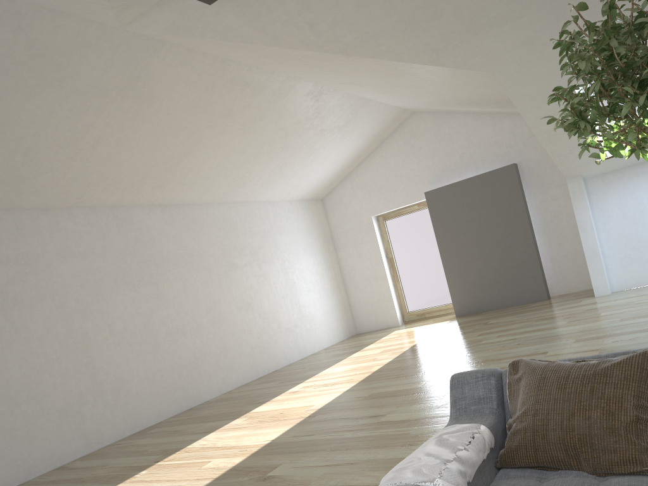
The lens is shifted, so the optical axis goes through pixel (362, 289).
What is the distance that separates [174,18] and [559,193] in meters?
6.39

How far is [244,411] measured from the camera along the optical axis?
6.27 meters

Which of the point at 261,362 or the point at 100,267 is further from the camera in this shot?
the point at 261,362

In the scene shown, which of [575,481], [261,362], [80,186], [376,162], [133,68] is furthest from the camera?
[376,162]

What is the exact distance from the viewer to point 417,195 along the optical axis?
33.3ft

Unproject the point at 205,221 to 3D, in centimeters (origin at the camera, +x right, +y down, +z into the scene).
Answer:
(-235, -102, 837)

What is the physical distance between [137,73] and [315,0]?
192cm

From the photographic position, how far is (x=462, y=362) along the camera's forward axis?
19.3ft

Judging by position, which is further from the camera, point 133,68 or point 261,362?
point 261,362

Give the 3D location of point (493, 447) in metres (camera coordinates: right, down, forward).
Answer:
(0.46, 0.55, 1.96)

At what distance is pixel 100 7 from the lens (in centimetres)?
407

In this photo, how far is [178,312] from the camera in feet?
25.0

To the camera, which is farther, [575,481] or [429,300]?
[429,300]

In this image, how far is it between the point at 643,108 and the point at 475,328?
6146 millimetres

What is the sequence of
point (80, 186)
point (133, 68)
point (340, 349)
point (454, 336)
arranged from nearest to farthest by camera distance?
point (133, 68), point (80, 186), point (454, 336), point (340, 349)

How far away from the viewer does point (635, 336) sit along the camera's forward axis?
5049 millimetres

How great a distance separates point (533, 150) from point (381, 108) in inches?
100

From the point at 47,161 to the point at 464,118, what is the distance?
643 centimetres

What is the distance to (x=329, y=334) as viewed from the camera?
10440 millimetres

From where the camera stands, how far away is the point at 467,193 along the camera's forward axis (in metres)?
9.36

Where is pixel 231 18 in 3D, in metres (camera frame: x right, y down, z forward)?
(-1.10, -2.28, 4.72)

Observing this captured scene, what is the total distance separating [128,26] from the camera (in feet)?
15.6

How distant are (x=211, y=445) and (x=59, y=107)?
3.38m
